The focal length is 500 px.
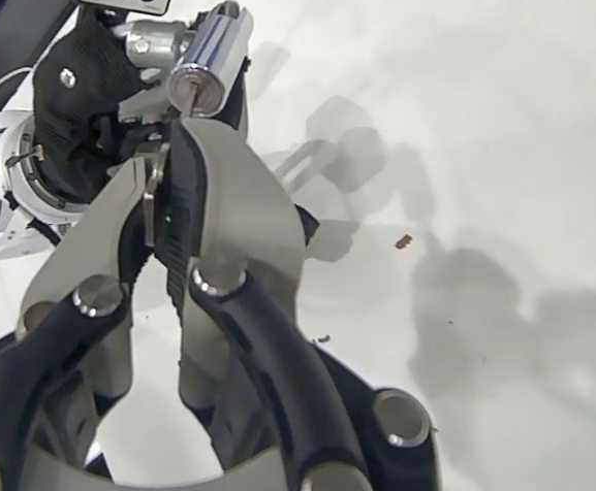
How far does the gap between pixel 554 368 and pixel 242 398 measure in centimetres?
25.7

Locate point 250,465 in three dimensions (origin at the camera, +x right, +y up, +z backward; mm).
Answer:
(-7, -28, -68)

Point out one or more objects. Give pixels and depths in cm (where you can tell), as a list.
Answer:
- small flat grey key (151, 217): 11.4 cm
- chrome lock (205, 56)

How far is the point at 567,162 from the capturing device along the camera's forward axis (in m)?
0.307

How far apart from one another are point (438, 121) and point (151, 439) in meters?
0.311

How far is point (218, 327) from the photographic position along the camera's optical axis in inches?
3.34

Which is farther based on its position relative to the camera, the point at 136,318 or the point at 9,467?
the point at 136,318

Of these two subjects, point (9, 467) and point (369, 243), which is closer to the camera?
point (9, 467)

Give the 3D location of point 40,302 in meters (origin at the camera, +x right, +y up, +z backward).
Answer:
(-0.046, -0.011, -0.083)

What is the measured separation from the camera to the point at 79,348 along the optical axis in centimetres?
7.7

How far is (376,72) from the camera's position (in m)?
0.362

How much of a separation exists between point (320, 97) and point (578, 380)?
0.762 feet

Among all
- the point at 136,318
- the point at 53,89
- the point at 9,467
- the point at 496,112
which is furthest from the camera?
the point at 136,318

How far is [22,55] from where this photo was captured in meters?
0.981

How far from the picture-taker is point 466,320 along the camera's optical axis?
317 mm

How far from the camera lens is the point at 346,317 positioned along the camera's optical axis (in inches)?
13.52

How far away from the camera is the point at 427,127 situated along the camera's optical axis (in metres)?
0.342

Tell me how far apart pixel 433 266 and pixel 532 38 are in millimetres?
156
